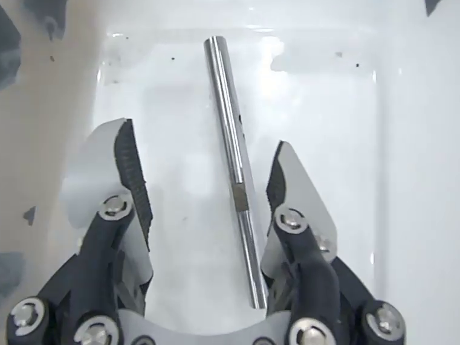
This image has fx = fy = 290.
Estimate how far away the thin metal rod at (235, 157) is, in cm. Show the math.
Real size ≈ 16.0 cm
Edge pixels: (214, 36), (263, 308)
Size in the image = √((263 − 214)² + (308 − 36)²) = 276 px
Depth = focal length × real size / size in the image = 290 × 16.0 / 276 = 16.8 cm
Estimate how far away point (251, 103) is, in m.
0.172
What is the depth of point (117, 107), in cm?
18.2
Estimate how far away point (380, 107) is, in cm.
16.2
